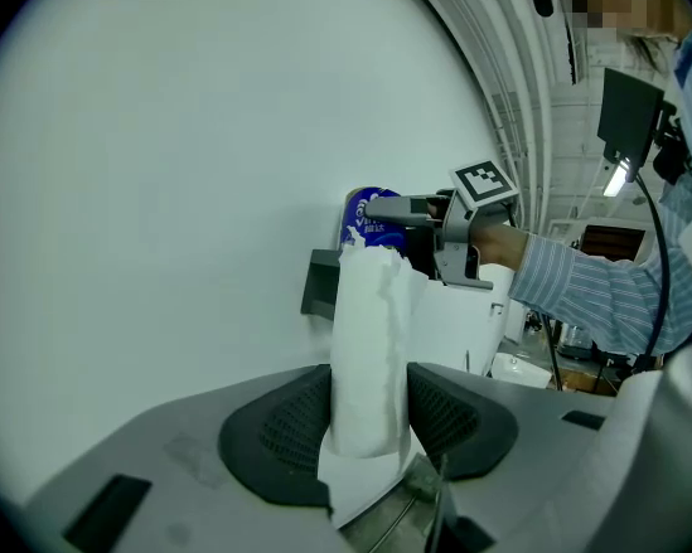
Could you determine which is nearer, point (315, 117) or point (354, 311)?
point (354, 311)

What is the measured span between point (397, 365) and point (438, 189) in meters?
0.576

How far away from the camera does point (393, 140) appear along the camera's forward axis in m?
0.360

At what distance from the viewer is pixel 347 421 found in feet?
0.282

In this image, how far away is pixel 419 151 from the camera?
0.427m

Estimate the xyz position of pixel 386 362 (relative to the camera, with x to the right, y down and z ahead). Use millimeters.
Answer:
(20, 43, 90)

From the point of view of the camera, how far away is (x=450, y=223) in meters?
0.187

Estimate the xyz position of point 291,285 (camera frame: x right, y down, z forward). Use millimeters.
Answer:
(-77, 13, 266)

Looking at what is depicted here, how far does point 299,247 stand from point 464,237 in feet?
0.701

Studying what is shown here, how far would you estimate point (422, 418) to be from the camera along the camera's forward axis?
0.246ft

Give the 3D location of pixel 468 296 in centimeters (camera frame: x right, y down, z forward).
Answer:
(59.8, 10.2, 82.4)

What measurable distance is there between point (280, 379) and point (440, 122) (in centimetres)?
79.8

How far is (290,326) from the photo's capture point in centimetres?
27.1

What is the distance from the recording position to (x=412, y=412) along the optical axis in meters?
0.085

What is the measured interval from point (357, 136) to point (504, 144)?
6.283 feet

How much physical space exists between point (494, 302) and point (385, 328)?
1917 mm

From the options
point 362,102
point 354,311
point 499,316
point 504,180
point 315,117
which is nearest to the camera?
point 354,311

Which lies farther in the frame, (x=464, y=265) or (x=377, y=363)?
(x=464, y=265)

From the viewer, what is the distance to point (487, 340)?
55.96 inches

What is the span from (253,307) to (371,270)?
0.641 ft

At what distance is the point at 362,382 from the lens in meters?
0.088

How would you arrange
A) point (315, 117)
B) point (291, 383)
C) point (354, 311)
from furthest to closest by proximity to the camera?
point (315, 117), point (354, 311), point (291, 383)

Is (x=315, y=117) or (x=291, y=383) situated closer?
(x=291, y=383)
